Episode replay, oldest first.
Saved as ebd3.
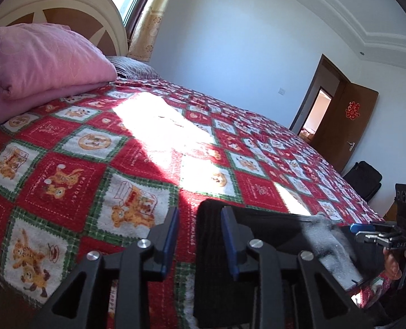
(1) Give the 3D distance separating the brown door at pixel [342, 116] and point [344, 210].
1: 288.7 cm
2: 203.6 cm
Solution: 1
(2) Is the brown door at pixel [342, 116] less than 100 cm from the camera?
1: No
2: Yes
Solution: 1
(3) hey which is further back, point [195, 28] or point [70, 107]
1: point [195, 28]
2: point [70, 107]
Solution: 1
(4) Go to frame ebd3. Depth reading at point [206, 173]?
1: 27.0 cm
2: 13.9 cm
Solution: 1
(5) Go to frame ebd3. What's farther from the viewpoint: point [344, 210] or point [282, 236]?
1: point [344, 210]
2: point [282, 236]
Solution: 1
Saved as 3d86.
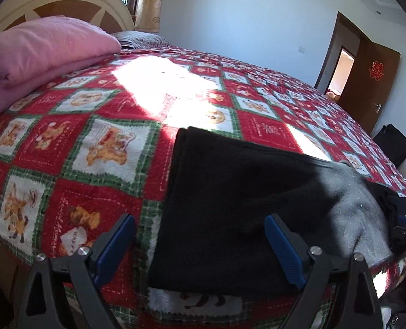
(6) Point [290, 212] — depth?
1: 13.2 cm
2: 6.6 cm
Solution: 1
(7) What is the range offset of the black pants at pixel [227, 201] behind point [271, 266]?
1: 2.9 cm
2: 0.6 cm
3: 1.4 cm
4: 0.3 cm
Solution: 1
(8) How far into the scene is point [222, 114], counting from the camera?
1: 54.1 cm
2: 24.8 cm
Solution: 2
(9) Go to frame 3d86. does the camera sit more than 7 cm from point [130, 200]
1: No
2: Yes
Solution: 2
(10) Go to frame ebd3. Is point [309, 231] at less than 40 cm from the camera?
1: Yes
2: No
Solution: 1
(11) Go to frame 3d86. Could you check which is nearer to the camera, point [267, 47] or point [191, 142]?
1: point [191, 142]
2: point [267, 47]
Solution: 1
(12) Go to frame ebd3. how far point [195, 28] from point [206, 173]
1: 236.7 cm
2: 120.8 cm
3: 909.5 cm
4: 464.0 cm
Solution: 1
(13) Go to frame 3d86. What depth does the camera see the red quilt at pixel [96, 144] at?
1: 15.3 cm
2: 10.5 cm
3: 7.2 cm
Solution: 1
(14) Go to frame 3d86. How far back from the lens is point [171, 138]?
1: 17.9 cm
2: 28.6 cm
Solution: 1
